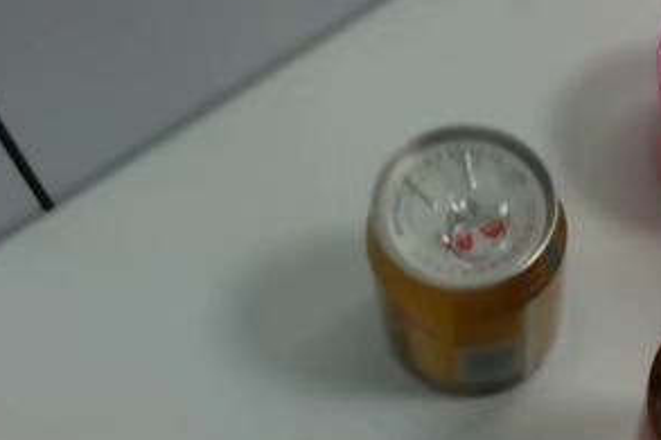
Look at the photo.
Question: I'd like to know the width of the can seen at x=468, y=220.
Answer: 57 mm.

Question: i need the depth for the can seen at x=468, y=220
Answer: 411 mm.

